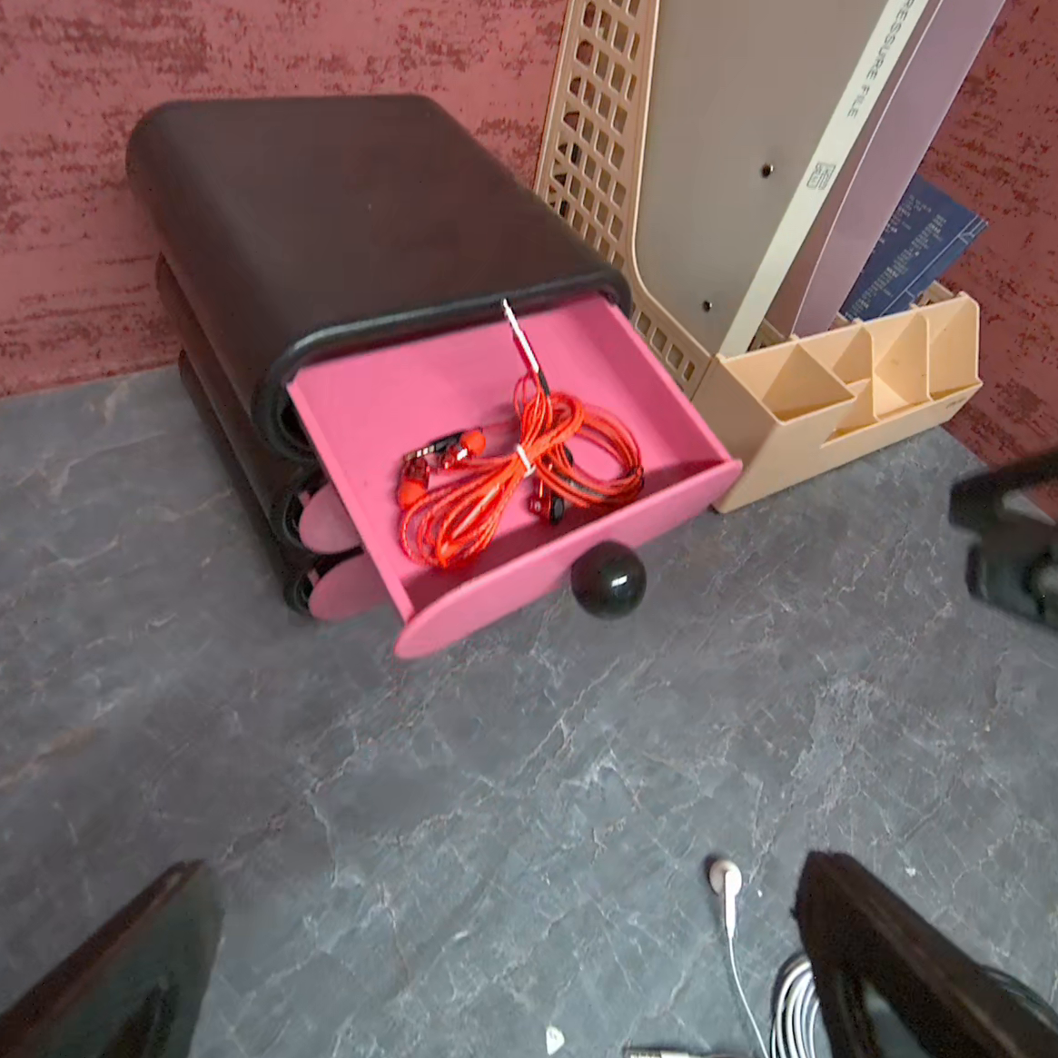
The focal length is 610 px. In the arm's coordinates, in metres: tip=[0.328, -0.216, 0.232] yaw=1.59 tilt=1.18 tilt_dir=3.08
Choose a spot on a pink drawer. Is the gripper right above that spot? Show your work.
Pink drawer: pixel (474, 611)
Spot straight below the gripper: (415, 1020)
Error right in the image ≈ 0.002 m
Error up in the image ≈ 0.106 m
Image right, in the arm's axes = (cos(yaw), sin(yaw)) = (cos(1.59), sin(1.59)) = (-0.019, 1.000)
Image up, in the arm's axes = (-sin(yaw), cos(yaw)) = (-1.000, -0.019)
Move = error right × image right + error up × image up = 0.002 × (-0.019, 1.000) + 0.106 × (-1.000, -0.019) = (-0.106, 0.000) m
Target = tip + move = (0.328, -0.216) + (-0.106, 0.000) = (0.222, -0.216) m
Length of the move = √((-0.106)² + 0.000²) = 0.106 m
Lined up (within 0.02 m)? 0.106 ≥ 0.02, so no
